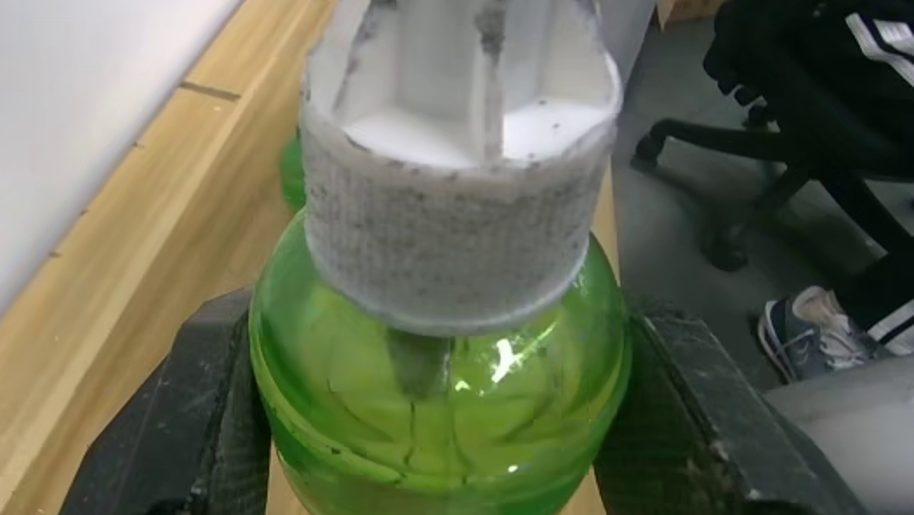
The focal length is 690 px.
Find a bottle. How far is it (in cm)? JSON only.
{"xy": [437, 425], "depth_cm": 6.3}
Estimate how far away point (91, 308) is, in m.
0.332
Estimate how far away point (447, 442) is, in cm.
6.4
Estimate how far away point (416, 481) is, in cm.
6.5
